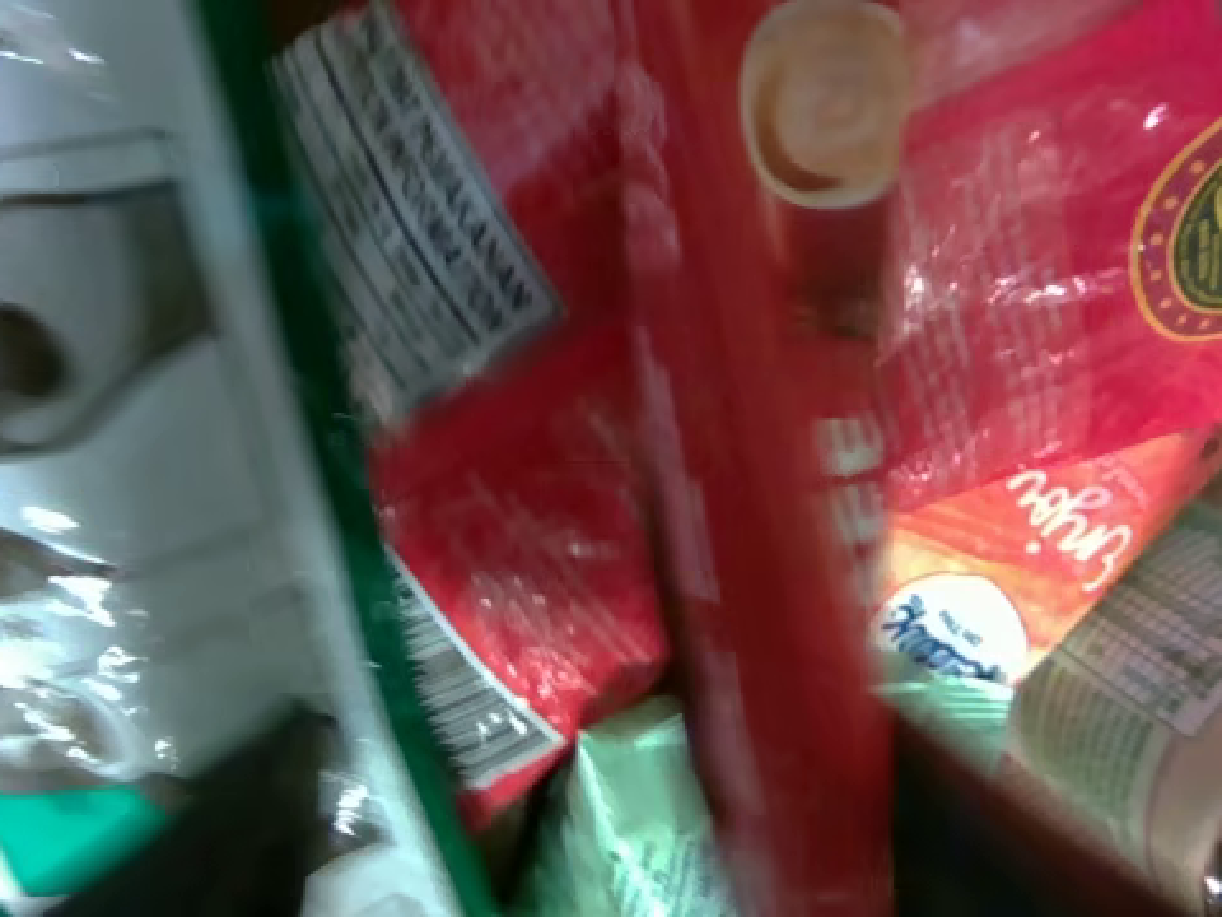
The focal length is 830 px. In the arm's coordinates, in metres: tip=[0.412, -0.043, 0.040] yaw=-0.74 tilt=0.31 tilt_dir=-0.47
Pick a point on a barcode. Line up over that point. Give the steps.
Barcode: at (497, 737)
Where the gripper would land: (542, 708)
Gap right in the picture ≈ -0.005 m
Gap up in the picture ≈ -0.007 m
Picture right, in the arm's axes = (cos(yaw), sin(yaw)) = (cos(-0.74), sin(-0.74)) = (0.738, -0.674)
Picture up, in the arm's axes = (-sin(yaw), cos(yaw)) = (0.674, 0.738)
Move = gap right × picture right + gap up × picture up = -0.005 × (0.738, -0.674) + (-0.007) × (0.674, 0.738) = (-0.008, -0.002) m
Target = tip + move = (0.412, -0.043) + (-0.008, -0.002) = (0.404, -0.045) m
Distance to move = √((-0.008)² + (-0.002)²) = 0.008 m
Lined up to begin with (within 0.02 m)? 0.008 < 0.02, so yes
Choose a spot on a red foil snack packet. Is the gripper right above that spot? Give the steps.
Red foil snack packet: at (1067, 332)
Where the gripper would land: (542, 708)
Gap right in the picture ≈ 0.063 m
Gap up in the picture ≈ 0.045 m
Picture right, in the arm's axes = (cos(yaw), sin(yaw)) = (cos(-0.74), sin(-0.74)) = (0.738, -0.674)
Picture up, in the arm's axes = (-sin(yaw), cos(yaw)) = (0.674, 0.738)
Move = gap right × picture right + gap up × picture up = 0.063 × (0.738, -0.674) + 0.045 × (0.674, 0.738) = (0.077, -0.009) m
Target = tip + move = (0.412, -0.043) + (0.077, -0.009) = (0.489, -0.052) m
Distance to move = √(0.077² + (-0.009)²) = 0.078 m
Lined up (within 0.02 m)? 0.078 ≥ 0.02, so no
